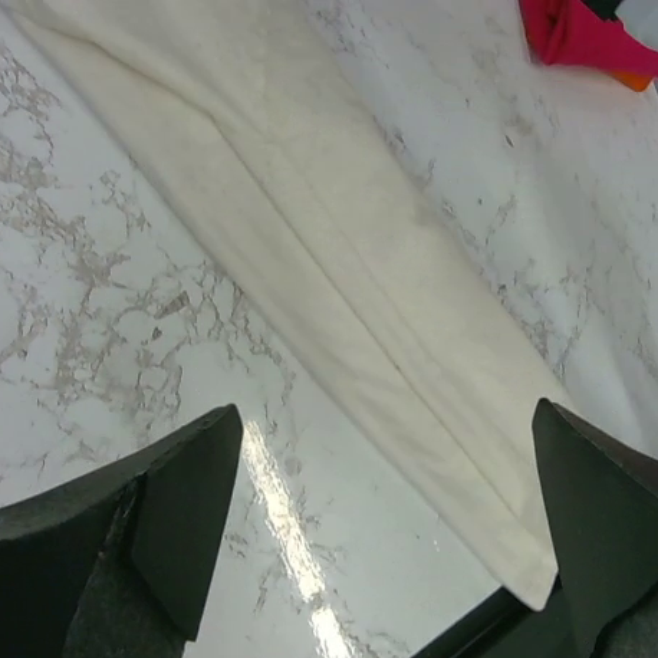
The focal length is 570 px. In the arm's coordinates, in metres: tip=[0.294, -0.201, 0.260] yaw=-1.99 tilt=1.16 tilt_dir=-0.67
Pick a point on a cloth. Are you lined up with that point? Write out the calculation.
Cloth: at (230, 104)
Where the gripper would land, going straight down: (203, 449)
Offset right in the picture ~ 0.001 m
Offset up in the picture ~ 0.246 m
Picture right, in the arm's axes = (cos(yaw), sin(yaw)) = (cos(-1.99), sin(-1.99)) = (-0.407, -0.913)
Picture up, in the arm's axes = (-sin(yaw), cos(yaw)) = (0.913, -0.407)
Move = offset right * picture right + offset up * picture up = 0.001 * (-0.407, -0.913) + 0.246 * (0.913, -0.407) = (0.224, -0.101) m
Target = tip + move = (0.294, -0.201) + (0.224, -0.101) = (0.518, -0.302) m
Distance to move = sqrt(0.224**2 + (-0.101)**2) = 0.246 m
Lined up (within 0.02 m)? 0.246 >= 0.02, so no
